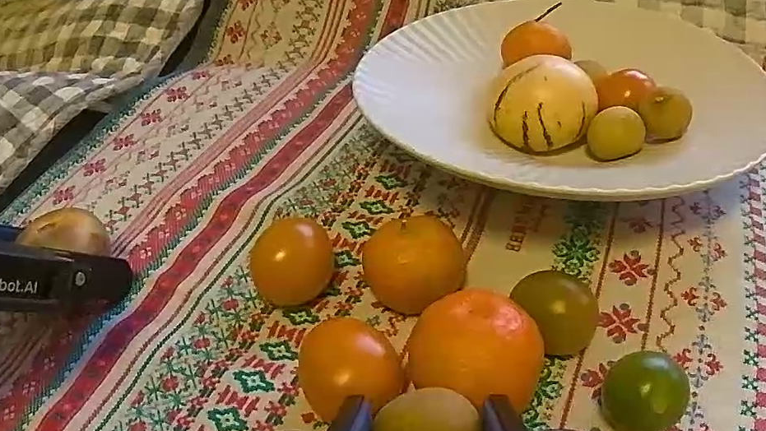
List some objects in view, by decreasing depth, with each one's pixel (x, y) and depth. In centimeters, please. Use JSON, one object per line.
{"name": "orange tomato", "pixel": [529, 38], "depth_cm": 31.0}
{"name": "orange tomato", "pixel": [625, 87], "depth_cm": 28.8}
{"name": "orange tomato", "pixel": [291, 262], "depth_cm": 22.7}
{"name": "orange tomato", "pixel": [411, 263], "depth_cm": 21.9}
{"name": "green tomato", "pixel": [564, 309], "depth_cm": 20.2}
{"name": "orange tomato", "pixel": [340, 359], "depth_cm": 18.7}
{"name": "orange tomato", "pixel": [476, 344], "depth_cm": 17.8}

